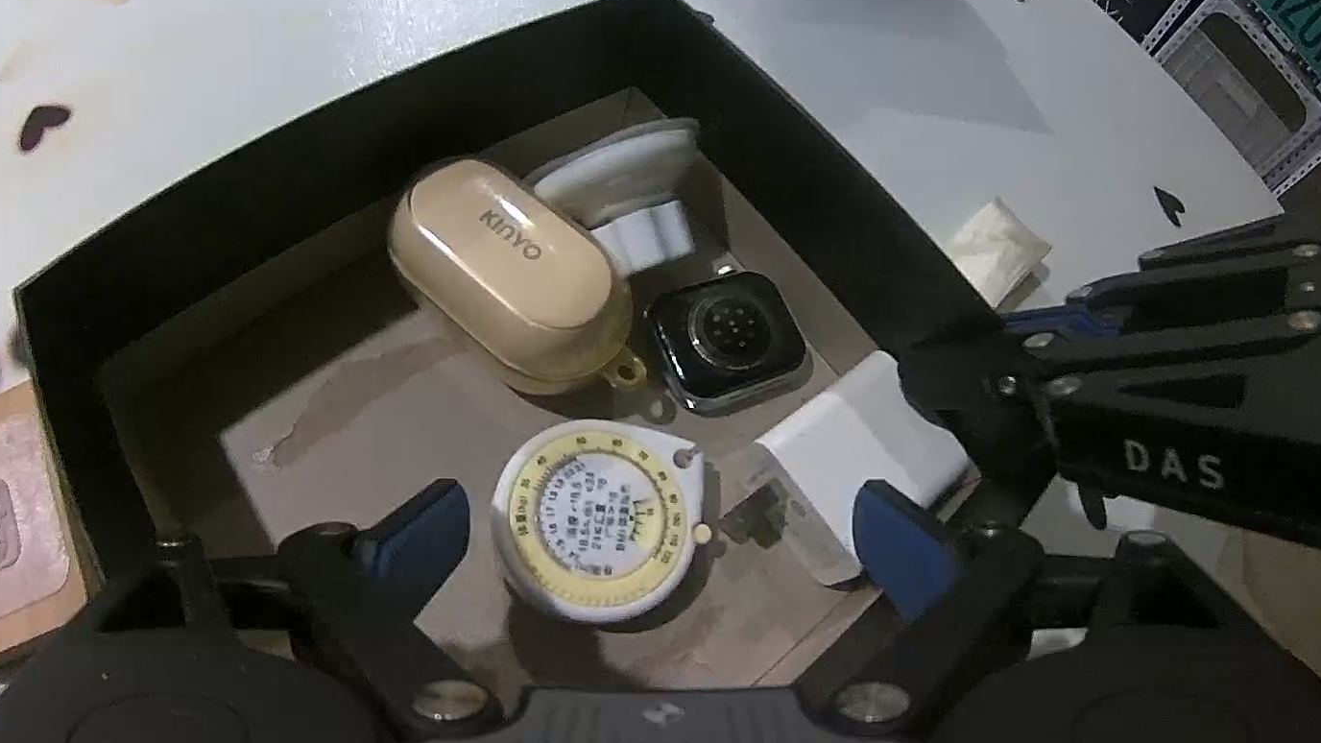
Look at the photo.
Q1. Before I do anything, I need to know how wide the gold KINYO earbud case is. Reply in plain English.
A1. My estimate is 40 mm.

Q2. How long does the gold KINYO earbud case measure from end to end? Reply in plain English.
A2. close to 71 mm

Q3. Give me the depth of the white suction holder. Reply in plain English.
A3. Close to 194 mm.

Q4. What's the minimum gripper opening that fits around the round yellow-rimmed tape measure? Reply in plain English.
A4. Something like 54 mm.

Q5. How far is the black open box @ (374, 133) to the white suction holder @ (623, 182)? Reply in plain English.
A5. 69 mm

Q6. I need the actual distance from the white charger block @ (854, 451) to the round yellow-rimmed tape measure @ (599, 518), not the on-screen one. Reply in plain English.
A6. About 69 mm.

